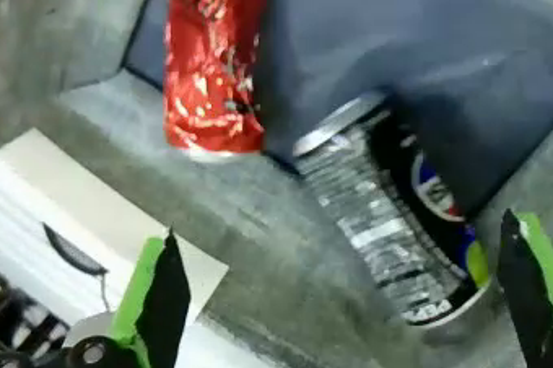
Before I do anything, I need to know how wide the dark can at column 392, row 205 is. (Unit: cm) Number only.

5.5

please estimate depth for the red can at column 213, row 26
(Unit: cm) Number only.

25.3

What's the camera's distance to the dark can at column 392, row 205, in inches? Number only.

11.0

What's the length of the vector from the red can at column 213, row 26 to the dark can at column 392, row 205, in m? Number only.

0.118

